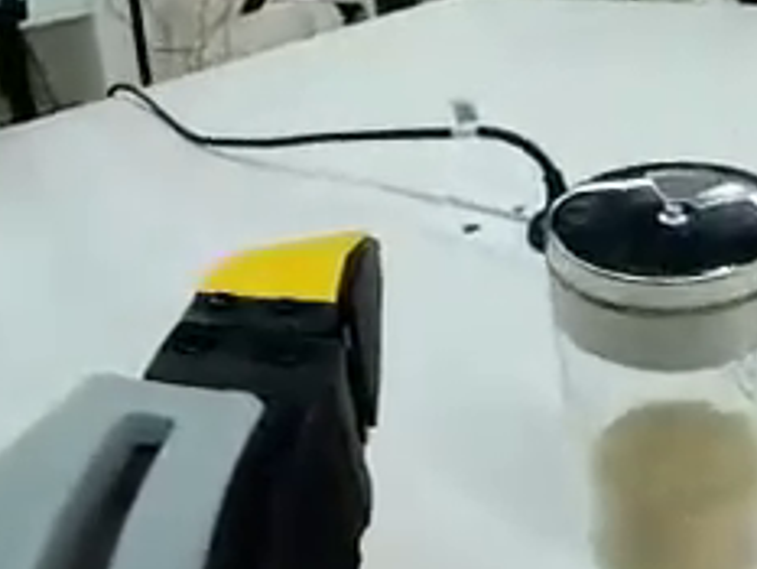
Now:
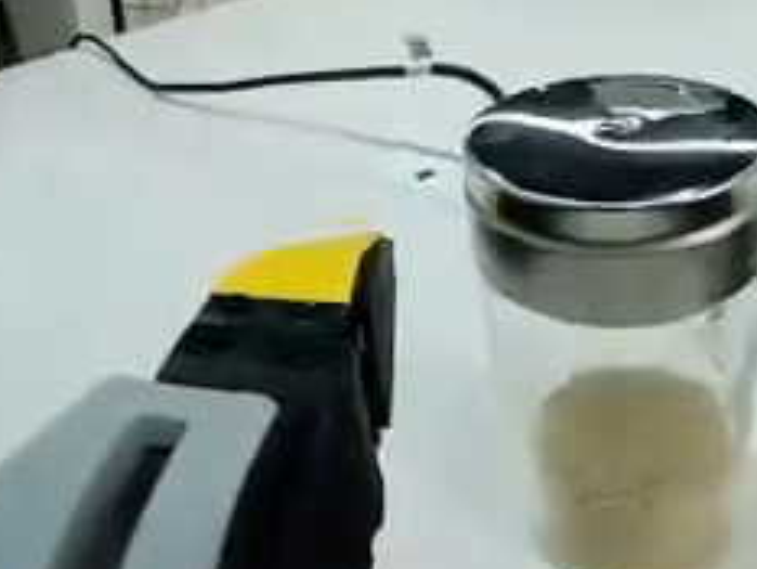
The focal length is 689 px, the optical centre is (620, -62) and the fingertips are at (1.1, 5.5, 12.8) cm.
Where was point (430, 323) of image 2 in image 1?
[510, 372]
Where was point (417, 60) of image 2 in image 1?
[463, 123]
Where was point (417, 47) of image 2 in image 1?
[463, 110]
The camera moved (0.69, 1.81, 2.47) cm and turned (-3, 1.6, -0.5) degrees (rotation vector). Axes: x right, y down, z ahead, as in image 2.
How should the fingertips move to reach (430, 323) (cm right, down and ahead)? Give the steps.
Same point in image 1: (510, 372)
Lens distortion: too large to triangulate
Estimated depth ≈ 22.0 cm
Right of the camera ≈ -7.0 cm
Down from the camera ≈ 14.3 cm
From the fingertips = (right, down, depth) - fingertips = (-7.0, 14.3, 22.0) - (1.1, 5.5, 12.8) = (-8.1, 8.8, 9.2) cm
Between the fingers? no
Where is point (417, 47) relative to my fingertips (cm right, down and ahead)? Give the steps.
Same point in image 1: (463, 110)
Lens distortion: too large to triangulate
Estimated depth ≈ 33.3 cm
Right of the camera ≈ -10.2 cm
Down from the camera ≈ 5.5 cm
From the fingertips = (right, down, depth) - fingertips = (-10.2, 5.5, 33.3) - (1.1, 5.5, 12.8) = (-11.3, 0.0, 20.5) cm
Between the fingers? no
